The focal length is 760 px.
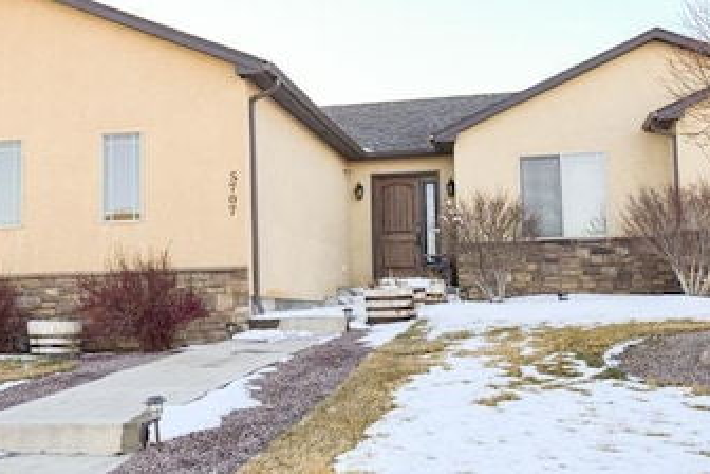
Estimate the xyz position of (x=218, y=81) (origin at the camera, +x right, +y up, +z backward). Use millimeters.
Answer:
(-1940, 2200, -10752)

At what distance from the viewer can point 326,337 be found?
9.63m

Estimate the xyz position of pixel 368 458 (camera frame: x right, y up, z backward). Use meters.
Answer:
(0.07, -1.19, -4.11)

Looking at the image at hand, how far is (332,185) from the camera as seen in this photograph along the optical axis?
15.3 meters

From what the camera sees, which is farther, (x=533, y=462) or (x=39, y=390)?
(x=39, y=390)

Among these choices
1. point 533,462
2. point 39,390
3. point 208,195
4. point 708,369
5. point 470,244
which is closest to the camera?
point 533,462

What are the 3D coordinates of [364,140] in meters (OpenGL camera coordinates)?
(0.19, 2.12, -16.88)

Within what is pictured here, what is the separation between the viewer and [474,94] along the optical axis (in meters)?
19.7

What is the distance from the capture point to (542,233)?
13.6 meters

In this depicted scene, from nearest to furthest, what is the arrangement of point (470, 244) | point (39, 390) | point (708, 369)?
point (708, 369) → point (39, 390) → point (470, 244)

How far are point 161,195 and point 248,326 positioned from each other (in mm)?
2244

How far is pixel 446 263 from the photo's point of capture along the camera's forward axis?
584 inches

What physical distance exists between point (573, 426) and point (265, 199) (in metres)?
7.21

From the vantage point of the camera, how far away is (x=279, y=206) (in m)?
11.7

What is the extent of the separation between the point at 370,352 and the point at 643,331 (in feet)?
8.82

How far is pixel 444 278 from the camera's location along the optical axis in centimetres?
1527

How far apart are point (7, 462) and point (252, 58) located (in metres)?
6.90

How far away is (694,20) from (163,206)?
702 cm

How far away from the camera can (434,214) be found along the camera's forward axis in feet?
52.3

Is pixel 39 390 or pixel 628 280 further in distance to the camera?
pixel 628 280

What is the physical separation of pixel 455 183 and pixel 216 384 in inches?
338

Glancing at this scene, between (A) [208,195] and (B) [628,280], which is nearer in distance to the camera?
(A) [208,195]

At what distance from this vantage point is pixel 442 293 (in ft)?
41.1
